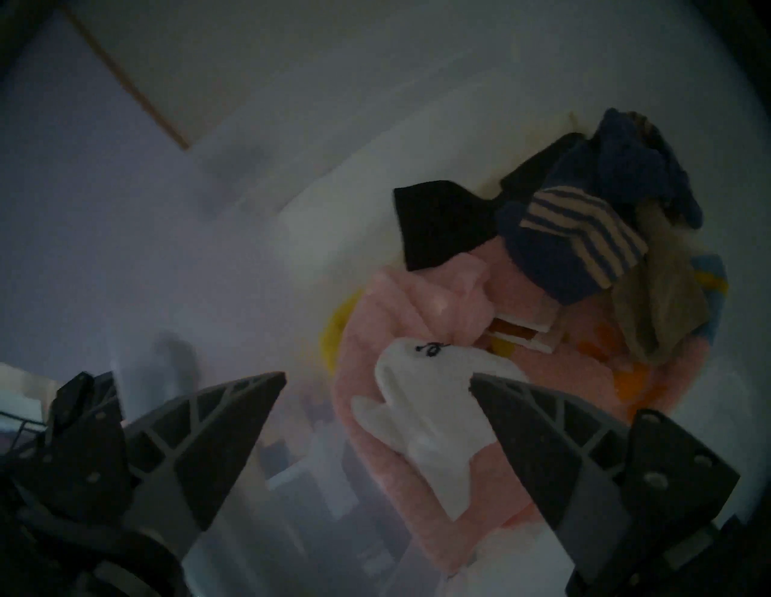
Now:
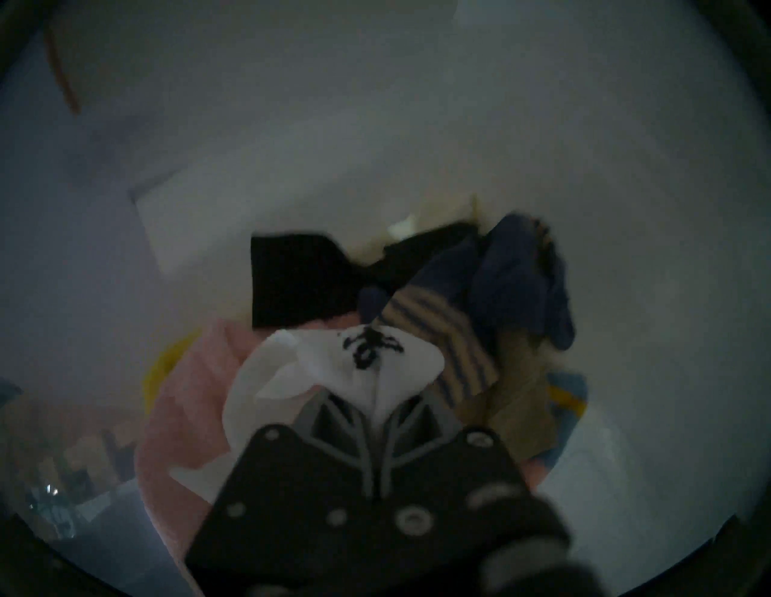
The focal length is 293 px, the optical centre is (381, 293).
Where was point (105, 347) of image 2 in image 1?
[258, 352]
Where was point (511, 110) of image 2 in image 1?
[595, 63]
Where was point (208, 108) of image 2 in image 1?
[309, 134]
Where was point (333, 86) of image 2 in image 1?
[414, 85]
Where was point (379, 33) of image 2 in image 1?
[444, 23]
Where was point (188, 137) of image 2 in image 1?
[297, 164]
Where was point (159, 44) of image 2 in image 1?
[251, 85]
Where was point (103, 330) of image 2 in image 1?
[255, 338]
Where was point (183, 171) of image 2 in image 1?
[299, 195]
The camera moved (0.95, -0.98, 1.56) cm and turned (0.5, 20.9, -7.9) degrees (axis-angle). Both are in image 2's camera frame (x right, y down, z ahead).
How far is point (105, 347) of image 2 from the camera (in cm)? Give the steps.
In image 1: (258, 352)
Lens distortion: too large to triangulate
Depth by eye: about 24.8 cm
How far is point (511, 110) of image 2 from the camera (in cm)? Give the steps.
In image 1: (595, 63)
Lens distortion: too large to triangulate
Depth by eye: about 39.9 cm
